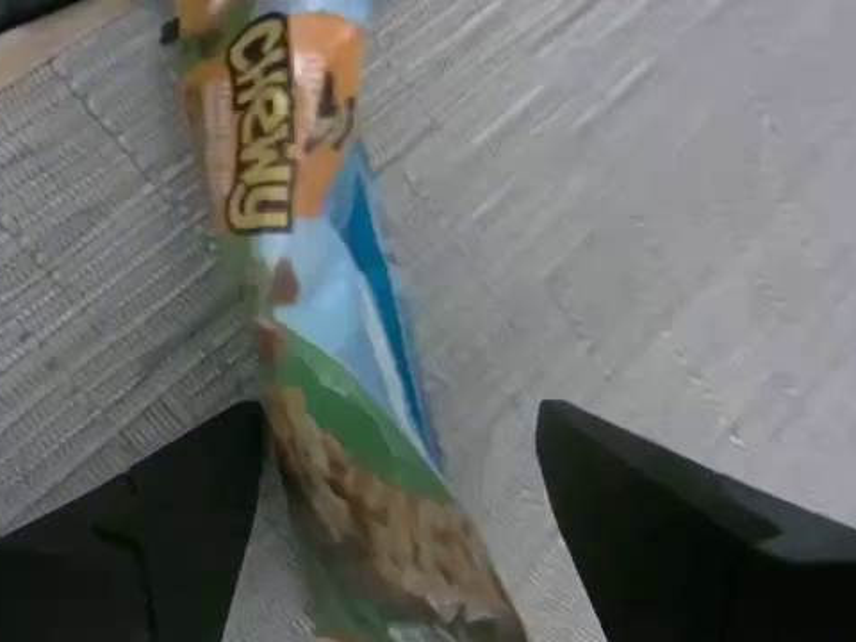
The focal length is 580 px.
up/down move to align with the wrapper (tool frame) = down 11 millimeters
